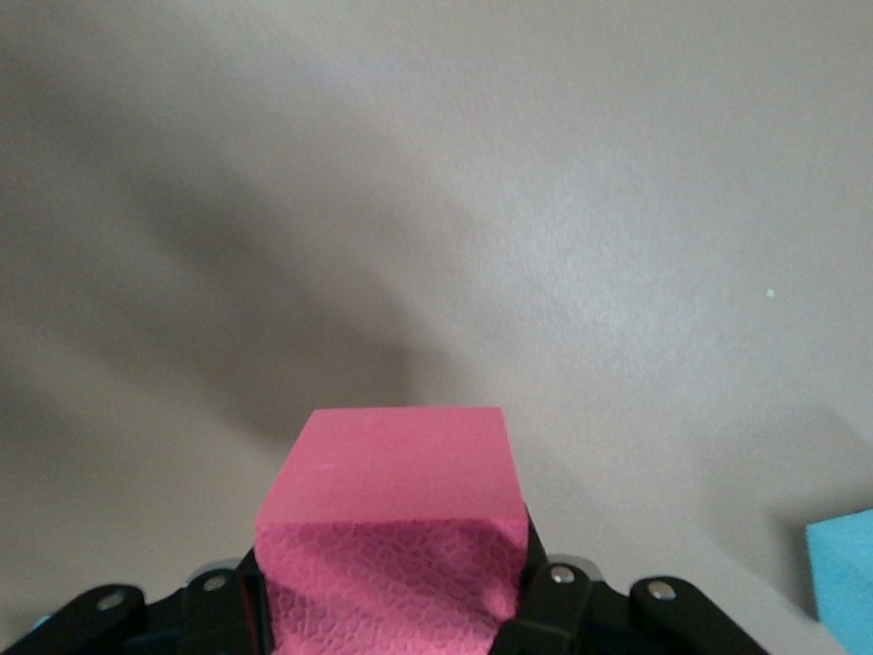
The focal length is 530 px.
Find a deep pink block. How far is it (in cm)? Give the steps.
Location: (392, 521)
Edge pixels: (257, 531), (527, 531)
Apparent span = 527 - 257 = 270 px
Actual span ≈ 5.8 cm
Distance = focal length × actual span / apparent span = 530 × 5.8 / 270 = 11.4 cm
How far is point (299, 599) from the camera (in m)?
0.114
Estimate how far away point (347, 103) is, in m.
0.214
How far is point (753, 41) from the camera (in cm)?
20.9
